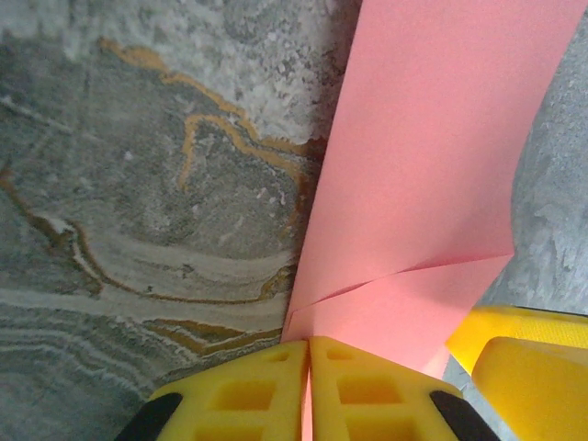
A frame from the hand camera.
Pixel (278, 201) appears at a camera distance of 70 mm.
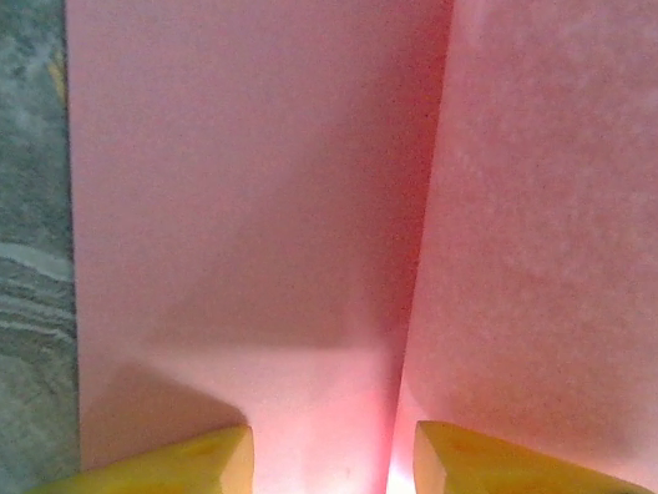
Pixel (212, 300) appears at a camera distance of 67 mm.
